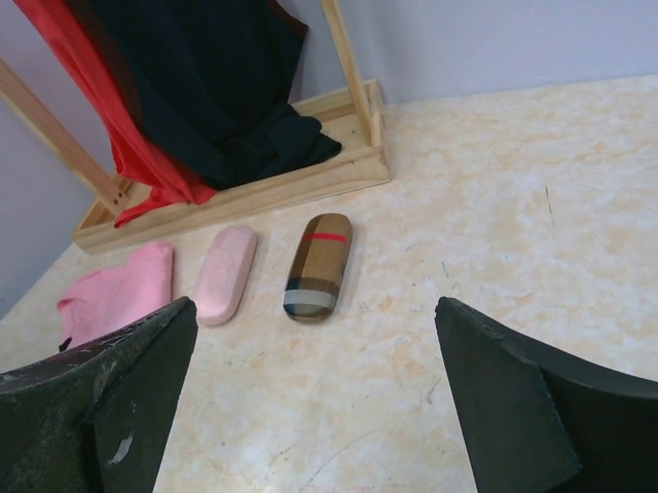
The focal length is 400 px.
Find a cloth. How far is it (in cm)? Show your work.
Pixel: (106, 300)
Edge pixels: (62, 322), (171, 267)
Apparent size = √((171 - 62)² + (322 - 267)²) = 122 px
Real size ≈ 18.7 cm
Depth = focal length · real size / apparent size = 400 · 18.7 / 122 = 61.3 cm
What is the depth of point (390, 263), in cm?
48.8
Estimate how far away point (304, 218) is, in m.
0.60
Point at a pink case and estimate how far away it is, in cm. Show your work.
Pixel: (229, 259)
Edge pixels: (202, 267), (245, 282)
Apparent size = √((245 - 202)² + (282 - 267)²) = 46 px
Real size ≈ 6.3 cm
Depth = focal length · real size / apparent size = 400 · 6.3 / 46 = 54.8 cm
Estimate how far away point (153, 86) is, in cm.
50.7
